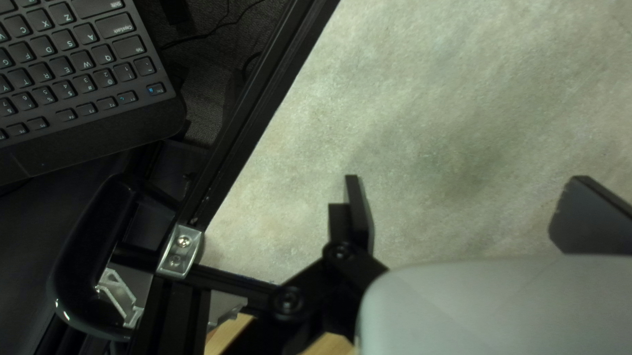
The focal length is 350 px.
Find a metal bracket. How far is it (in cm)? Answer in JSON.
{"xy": [178, 254], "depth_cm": 23.9}
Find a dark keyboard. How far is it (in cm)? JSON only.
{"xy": [82, 69], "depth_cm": 31.6}
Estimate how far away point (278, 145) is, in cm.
21.7
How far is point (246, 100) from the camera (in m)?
0.20
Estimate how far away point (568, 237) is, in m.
0.14
